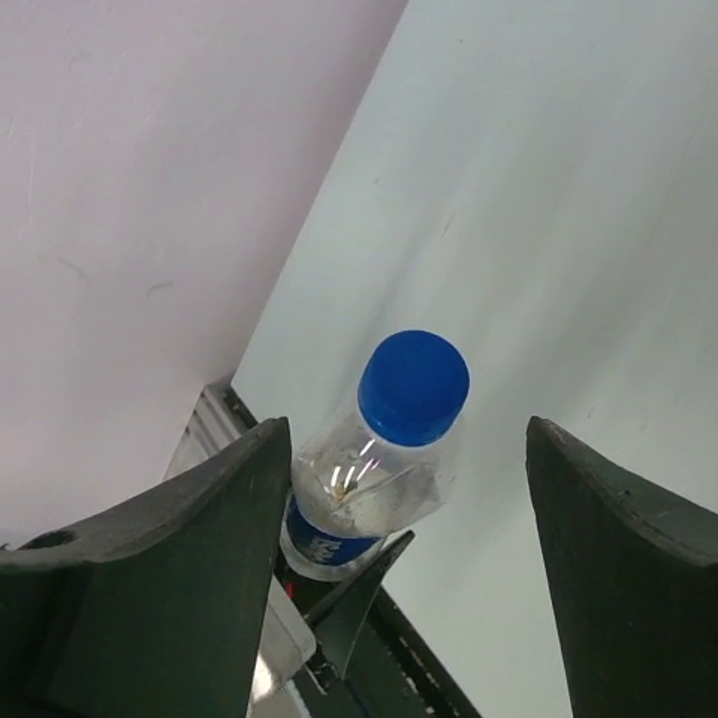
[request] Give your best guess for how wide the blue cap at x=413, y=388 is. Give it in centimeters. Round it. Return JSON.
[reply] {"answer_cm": 3}
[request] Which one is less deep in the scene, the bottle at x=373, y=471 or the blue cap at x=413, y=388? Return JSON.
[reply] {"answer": "blue cap"}
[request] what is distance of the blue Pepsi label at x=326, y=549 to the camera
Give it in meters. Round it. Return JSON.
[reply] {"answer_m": 0.27}
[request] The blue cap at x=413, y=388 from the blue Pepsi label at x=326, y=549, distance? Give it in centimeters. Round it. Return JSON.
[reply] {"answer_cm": 14}
